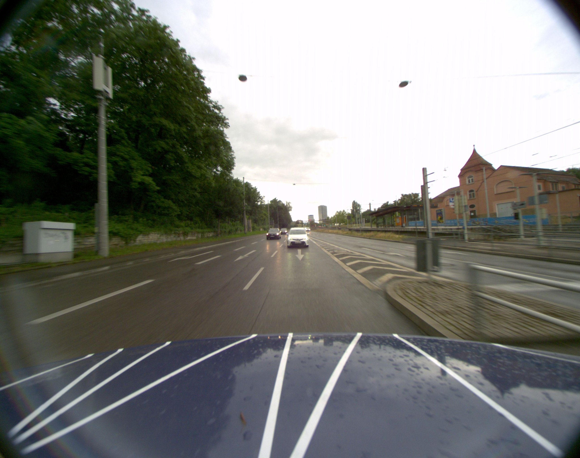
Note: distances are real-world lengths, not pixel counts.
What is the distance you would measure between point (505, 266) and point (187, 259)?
14874mm

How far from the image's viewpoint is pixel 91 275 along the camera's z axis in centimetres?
781

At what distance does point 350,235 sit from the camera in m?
32.1

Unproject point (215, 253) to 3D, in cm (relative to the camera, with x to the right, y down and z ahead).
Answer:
(-530, 158, 1432)

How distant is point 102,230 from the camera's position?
11314 millimetres

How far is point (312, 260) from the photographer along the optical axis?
33.5 feet

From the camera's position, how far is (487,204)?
46.5 metres

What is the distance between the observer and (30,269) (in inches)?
339

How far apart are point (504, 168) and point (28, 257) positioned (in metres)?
68.1

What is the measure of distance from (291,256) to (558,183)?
198ft

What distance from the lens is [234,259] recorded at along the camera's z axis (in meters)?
11.3

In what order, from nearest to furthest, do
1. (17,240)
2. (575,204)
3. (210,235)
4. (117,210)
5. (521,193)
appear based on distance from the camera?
(17,240), (117,210), (210,235), (575,204), (521,193)

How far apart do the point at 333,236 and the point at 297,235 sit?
1300 centimetres

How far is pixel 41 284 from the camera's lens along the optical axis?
644cm

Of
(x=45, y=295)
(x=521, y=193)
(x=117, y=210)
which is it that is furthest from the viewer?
(x=521, y=193)

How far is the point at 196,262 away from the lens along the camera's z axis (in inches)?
427

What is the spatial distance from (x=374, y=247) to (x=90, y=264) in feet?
56.5

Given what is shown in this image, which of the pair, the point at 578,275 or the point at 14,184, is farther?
the point at 14,184

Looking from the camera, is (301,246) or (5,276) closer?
(5,276)

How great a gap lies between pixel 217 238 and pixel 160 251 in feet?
46.0

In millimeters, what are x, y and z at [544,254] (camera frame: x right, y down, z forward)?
(11684, 1080, 9381)

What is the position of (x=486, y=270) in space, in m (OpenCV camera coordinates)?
(7.23, 1.43, 7.52)

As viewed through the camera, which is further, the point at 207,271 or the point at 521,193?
the point at 521,193
